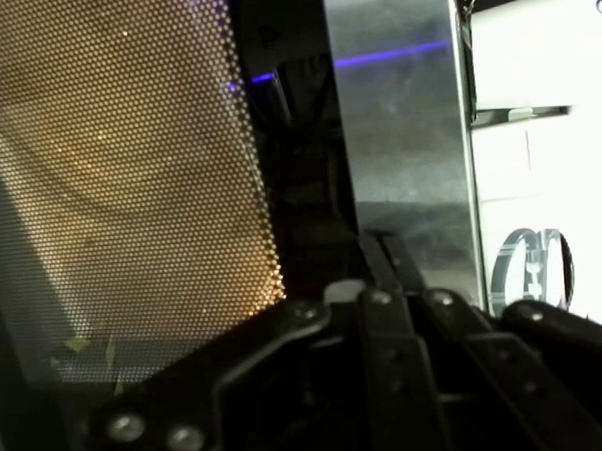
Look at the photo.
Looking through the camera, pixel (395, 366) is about 9.5 cm away.
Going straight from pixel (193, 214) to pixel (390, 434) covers 13.4 cm.
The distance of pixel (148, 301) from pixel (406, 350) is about 13.5 cm.
